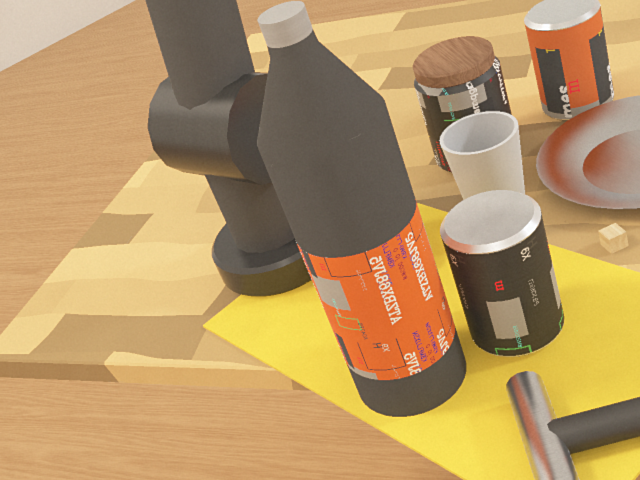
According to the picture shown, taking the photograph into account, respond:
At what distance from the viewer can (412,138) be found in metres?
1.035

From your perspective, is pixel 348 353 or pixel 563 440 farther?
pixel 348 353

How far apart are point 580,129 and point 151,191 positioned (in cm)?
51.0

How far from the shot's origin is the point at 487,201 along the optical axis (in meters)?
0.693

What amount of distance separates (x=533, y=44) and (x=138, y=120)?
215.4 centimetres

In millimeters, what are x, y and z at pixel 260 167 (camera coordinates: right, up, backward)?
(-51, 63, -805)

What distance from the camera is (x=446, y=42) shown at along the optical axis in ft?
3.049

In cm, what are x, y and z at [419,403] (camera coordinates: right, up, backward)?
(7.4, -12.1, -68.9)

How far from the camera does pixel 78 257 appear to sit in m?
1.056

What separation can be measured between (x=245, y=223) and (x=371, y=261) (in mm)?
264

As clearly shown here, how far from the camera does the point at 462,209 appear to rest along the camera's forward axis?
0.695 metres

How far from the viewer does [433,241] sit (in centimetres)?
86.4

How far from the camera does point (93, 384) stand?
6.232 feet

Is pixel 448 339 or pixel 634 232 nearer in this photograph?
pixel 448 339

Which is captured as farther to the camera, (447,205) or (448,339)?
(447,205)

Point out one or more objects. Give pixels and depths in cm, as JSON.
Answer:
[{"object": "bottle", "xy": [356, 221], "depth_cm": 59.7}, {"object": "can", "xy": [569, 56], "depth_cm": 91.3}]

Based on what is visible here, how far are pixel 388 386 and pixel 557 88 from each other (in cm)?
41.2

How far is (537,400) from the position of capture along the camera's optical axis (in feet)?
2.085
